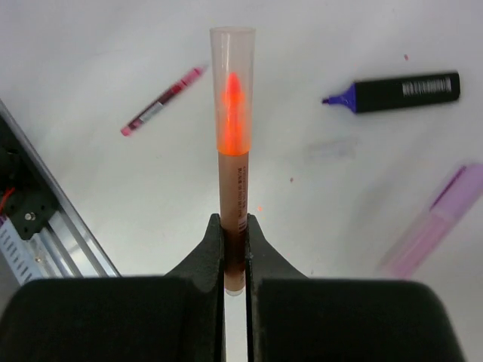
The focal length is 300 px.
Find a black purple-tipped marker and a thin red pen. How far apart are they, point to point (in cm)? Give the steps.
Black purple-tipped marker: at (400, 90), depth ≈ 22.6 cm
Thin red pen: at (162, 100), depth ≈ 31.6 cm
Offset in the image plane ≈ 20.8 cm
Depth offset = 31.6 - 22.6 = 9.0 cm
Total distance = √(offset in the image plane² + depth offset²) = √(20.8² + 9.0²) = 22.7 cm
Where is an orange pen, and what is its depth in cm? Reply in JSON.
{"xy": [232, 161], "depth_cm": 11.5}
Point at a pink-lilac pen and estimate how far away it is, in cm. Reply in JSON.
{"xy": [434, 222], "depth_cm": 21.4}
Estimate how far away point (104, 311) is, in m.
0.032
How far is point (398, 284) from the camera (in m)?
0.034
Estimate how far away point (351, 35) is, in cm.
25.6
